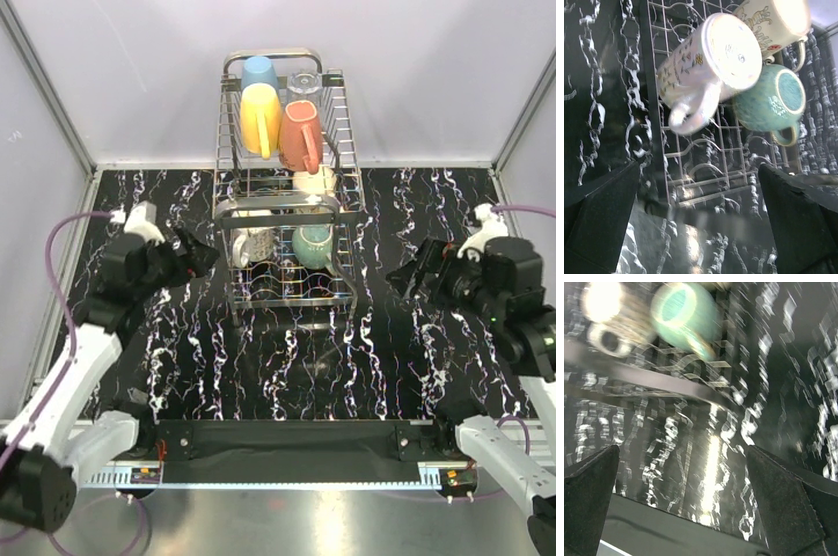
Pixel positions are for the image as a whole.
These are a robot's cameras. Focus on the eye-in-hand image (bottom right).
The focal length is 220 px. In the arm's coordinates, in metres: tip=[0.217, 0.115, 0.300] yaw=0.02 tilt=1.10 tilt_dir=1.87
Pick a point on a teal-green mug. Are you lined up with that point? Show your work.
Teal-green mug: pixel (682, 308)
Spot straight below the gripper: (762, 454)
Gap right in the picture ≈ -0.078 m
Gap up in the picture ≈ 0.224 m
Picture right, in the arm's axes = (cos(yaw), sin(yaw)) = (cos(0.02), sin(0.02)) = (1.000, 0.020)
Picture up, in the arm's axes = (-sin(yaw), cos(yaw)) = (-0.020, 1.000)
Move = gap right × picture right + gap up × picture up = -0.078 × (1.000, 0.020) + 0.224 × (-0.020, 1.000) = (-0.082, 0.222) m
New position = tip + move = (0.217, 0.115) + (-0.082, 0.222) = (0.135, 0.337) m
Distance to move = √((-0.082)² + 0.222²) = 0.237 m
Lined up (within 0.02 m)? 0.237 ≥ 0.02, so no
